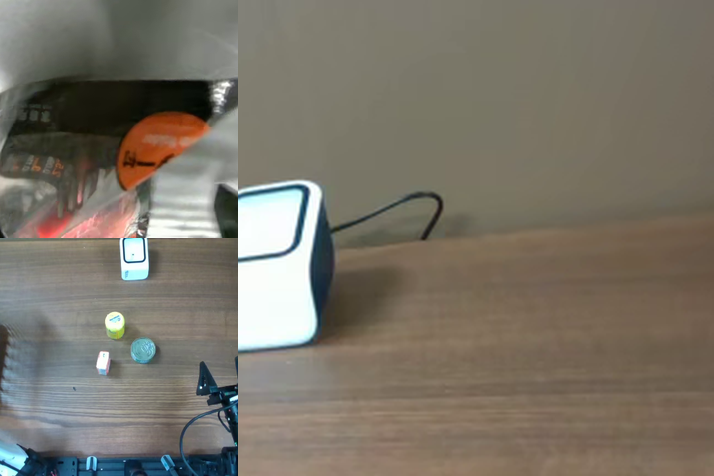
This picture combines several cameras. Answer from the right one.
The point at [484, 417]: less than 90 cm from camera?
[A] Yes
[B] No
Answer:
[A] Yes
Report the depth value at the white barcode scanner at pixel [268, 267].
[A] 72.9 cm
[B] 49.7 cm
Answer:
[B] 49.7 cm
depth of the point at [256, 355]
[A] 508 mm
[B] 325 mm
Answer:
[A] 508 mm
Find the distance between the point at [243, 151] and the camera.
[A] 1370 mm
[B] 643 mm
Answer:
[B] 643 mm
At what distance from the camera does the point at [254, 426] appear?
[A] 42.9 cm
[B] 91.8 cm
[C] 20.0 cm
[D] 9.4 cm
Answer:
[A] 42.9 cm
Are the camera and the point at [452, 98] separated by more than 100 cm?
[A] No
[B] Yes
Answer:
[A] No
